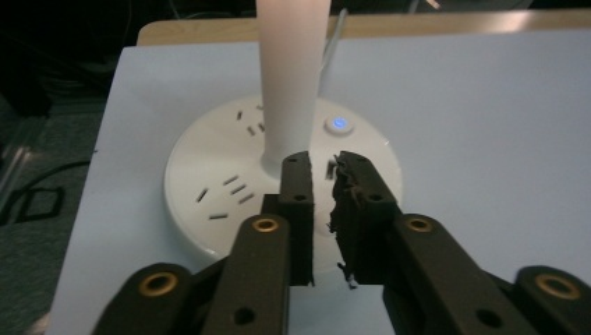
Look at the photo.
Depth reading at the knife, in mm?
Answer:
Not in view
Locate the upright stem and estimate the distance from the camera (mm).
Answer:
x=292, y=77, 102 mm
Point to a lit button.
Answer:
x=338, y=124
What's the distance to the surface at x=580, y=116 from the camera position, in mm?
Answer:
237
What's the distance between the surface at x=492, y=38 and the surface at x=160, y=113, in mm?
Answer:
337
